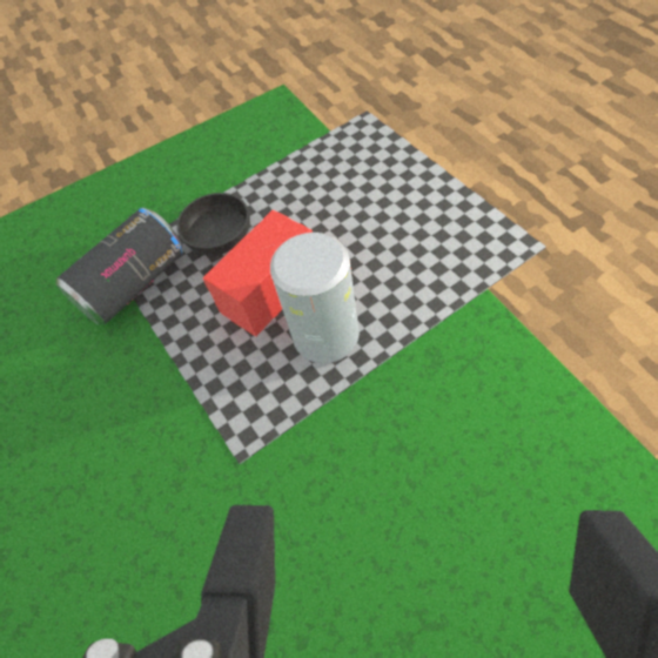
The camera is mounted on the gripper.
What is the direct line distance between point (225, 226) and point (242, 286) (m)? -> Approximately 0.15 m.
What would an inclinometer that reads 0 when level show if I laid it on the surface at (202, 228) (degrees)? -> Approximately 0 degrees.
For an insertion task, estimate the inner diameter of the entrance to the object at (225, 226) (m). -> Approximately 0.08 m.
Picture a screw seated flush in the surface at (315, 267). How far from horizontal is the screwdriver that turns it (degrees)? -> Approximately 90 degrees.
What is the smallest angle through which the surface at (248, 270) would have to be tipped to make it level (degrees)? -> Approximately 0 degrees.
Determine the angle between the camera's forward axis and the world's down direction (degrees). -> Approximately 32 degrees.
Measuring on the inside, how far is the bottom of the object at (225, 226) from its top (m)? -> Approximately 0.02 m.
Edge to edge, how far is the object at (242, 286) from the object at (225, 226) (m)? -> Approximately 0.04 m.
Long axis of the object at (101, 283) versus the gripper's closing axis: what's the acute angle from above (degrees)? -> Approximately 52 degrees.
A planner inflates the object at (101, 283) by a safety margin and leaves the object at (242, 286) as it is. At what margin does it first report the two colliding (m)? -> Approximately 0.08 m.
